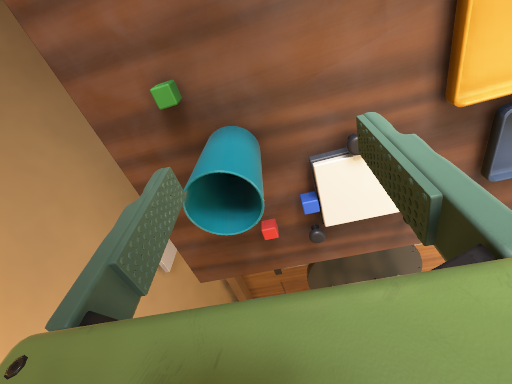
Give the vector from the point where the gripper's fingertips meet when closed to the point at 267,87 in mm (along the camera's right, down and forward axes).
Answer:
(8, -85, 106)

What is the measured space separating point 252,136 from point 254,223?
100 millimetres

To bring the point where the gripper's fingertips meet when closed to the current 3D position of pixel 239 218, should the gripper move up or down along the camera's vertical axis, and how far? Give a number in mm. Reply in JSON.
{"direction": "down", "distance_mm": 43}

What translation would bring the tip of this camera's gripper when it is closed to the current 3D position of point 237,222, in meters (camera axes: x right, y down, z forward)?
(-0.021, 0.047, 0.092)

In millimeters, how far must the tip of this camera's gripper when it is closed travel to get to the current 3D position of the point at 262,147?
147

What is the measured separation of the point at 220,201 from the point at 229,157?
67mm

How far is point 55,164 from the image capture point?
0.613 m

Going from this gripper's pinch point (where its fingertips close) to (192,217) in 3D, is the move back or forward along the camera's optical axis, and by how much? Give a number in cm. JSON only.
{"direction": "forward", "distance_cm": 7.5}

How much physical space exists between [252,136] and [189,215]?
110 millimetres

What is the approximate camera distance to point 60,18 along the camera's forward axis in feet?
0.721

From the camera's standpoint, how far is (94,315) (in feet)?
0.256

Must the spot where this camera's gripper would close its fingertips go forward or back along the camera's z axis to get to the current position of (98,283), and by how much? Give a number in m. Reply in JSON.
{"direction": "back", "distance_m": 0.058}

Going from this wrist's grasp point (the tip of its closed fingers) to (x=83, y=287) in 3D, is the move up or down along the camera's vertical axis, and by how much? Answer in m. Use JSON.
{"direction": "down", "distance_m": 0.050}

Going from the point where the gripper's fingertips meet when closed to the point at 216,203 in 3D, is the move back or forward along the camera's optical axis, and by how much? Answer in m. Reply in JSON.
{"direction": "forward", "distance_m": 0.112}

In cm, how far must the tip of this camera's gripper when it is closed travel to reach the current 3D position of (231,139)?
10.4

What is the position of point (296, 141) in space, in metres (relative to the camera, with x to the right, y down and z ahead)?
(0.045, -0.056, 0.283)

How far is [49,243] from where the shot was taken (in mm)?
555

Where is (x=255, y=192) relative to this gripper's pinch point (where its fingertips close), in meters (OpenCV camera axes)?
(-0.004, 0.019, 0.107)

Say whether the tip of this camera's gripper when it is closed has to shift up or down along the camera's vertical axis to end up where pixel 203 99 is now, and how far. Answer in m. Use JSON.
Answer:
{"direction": "up", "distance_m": 0.075}

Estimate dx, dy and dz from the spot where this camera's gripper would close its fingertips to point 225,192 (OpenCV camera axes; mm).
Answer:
(-37, 19, 130)
